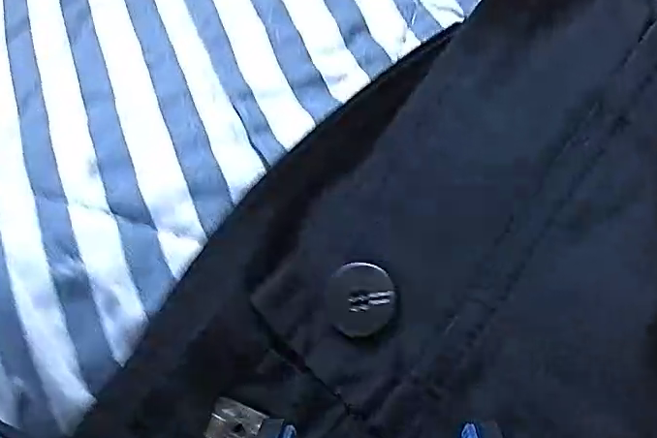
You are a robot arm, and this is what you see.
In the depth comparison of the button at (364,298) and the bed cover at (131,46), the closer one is the button.
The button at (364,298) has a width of 17 millimeters.
